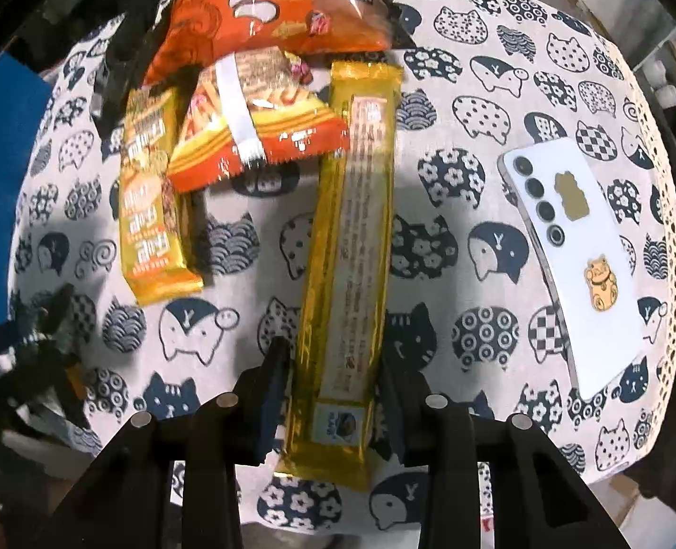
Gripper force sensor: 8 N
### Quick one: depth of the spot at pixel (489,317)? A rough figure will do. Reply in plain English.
Roughly 5 inches from the viewpoint.

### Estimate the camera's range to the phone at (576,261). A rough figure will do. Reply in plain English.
It's about 5 inches away.

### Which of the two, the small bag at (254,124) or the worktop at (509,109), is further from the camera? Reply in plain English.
The worktop is the farther one.

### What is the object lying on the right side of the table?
A white phone

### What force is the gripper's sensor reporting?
8 N

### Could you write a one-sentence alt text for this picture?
A black gripper reaches over a cat-patterned tablecloth holding several packaged snacks and a white phone.

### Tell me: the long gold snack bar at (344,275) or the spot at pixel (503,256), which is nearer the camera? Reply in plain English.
Looks like the long gold snack bar at (344,275).

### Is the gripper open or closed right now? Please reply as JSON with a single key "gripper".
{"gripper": "open"}

